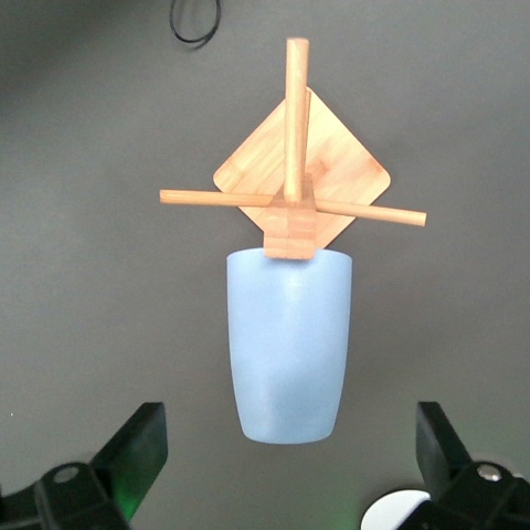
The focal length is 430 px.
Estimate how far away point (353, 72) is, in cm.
49.6
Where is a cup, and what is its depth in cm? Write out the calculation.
Position in the image: (287, 304)
Edges: (229, 345), (346, 347)
Apparent size = √((346 − 229)² + (347 − 345)²) = 117 px
True size ≈ 6.9 cm
Distance from the camera = focal length × true size / apparent size = 430 × 6.9 / 117 = 25.4 cm
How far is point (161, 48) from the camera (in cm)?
48.7
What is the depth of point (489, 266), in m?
0.562
